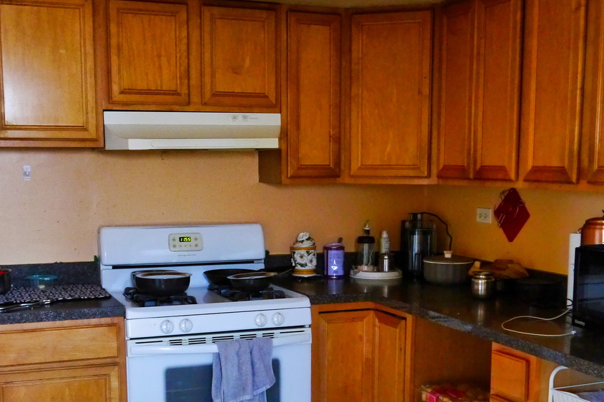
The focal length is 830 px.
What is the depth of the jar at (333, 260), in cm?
408.4
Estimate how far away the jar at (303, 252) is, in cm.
407.2
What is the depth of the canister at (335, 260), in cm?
408.4
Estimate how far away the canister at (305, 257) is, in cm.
407.2
